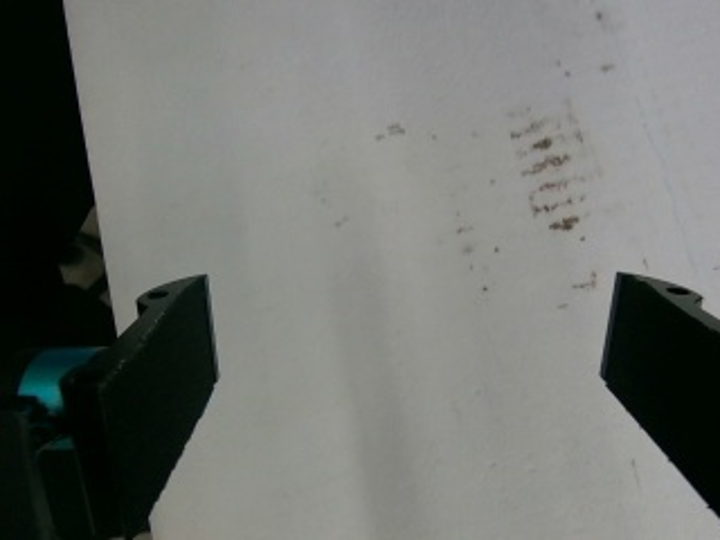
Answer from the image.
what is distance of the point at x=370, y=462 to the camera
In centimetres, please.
23.9 centimetres

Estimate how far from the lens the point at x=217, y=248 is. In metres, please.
0.252 metres

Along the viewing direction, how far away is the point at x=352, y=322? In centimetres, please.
24.8 centimetres

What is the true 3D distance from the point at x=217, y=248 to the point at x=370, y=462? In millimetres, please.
132 millimetres

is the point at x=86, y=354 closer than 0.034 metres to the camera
nope

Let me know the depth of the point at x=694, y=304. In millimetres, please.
83 millimetres

